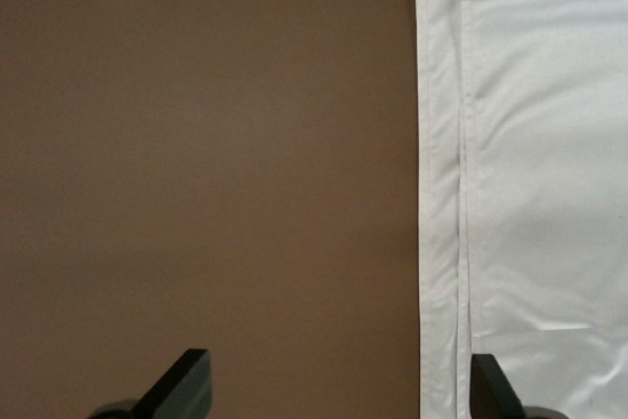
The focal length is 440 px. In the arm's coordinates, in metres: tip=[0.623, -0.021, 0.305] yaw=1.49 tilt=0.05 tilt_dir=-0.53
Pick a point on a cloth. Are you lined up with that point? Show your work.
Cloth: at (574, 88)
Going straight down, the gripper lands at: (365, 228)
Offset right in the image: about 0.214 m
Offset up in the image: about 0.140 m
Image right, in the arm's axes = (cos(yaw), sin(yaw)) = (cos(1.49), sin(1.49)) = (0.081, 0.997)
Image up, in the arm's axes = (-sin(yaw), cos(yaw)) = (-0.997, 0.081)
Move = offset right * image right + offset up * image up = 0.214 * (0.081, 0.997) + 0.140 * (-0.997, 0.081) = (-0.122, 0.225) m
New position = tip + move = (0.623, -0.021) + (-0.122, 0.225) = (0.501, 0.204) m
Length of the move = sqrt((-0.122)^2 + 0.225^2) = 0.256 m
Lined up (within 0.02 m)? 0.256 >= 0.02, so no
